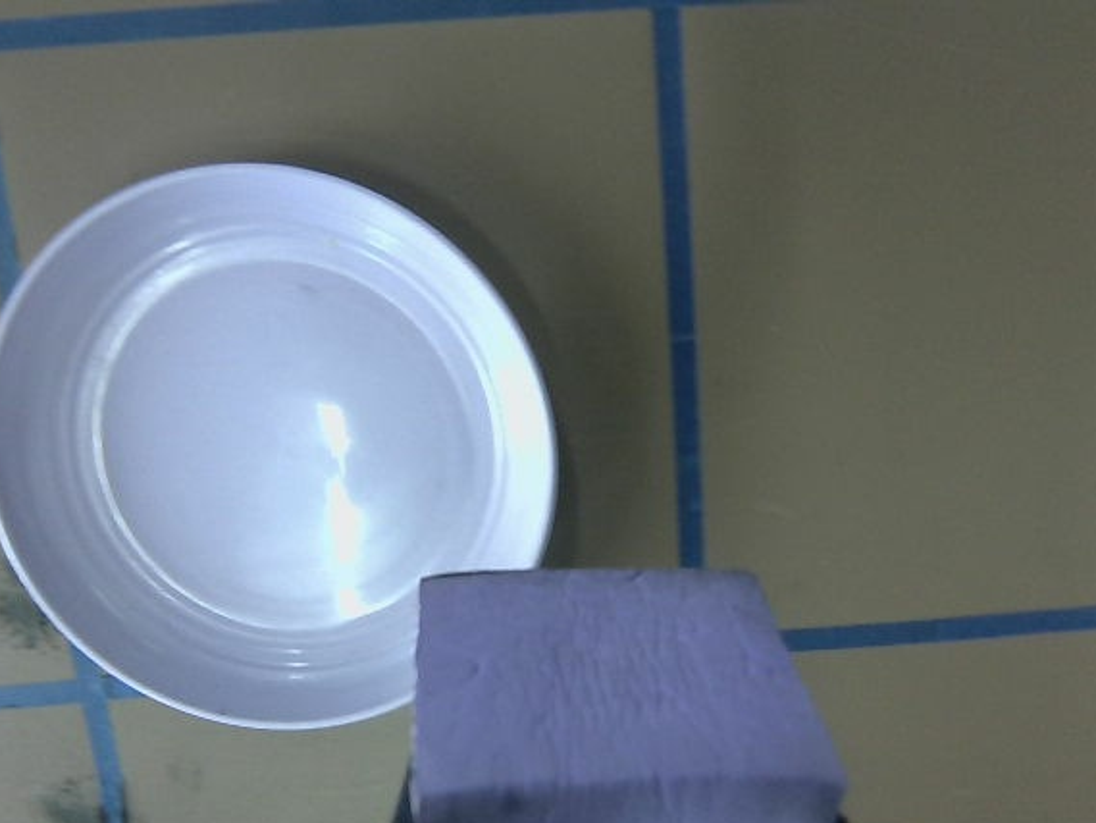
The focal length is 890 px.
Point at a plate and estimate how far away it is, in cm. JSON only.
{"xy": [264, 434], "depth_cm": 32.6}
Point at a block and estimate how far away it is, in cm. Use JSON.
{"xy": [611, 733], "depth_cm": 12.4}
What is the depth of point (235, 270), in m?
0.311
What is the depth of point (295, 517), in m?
0.332
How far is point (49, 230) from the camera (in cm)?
31.4
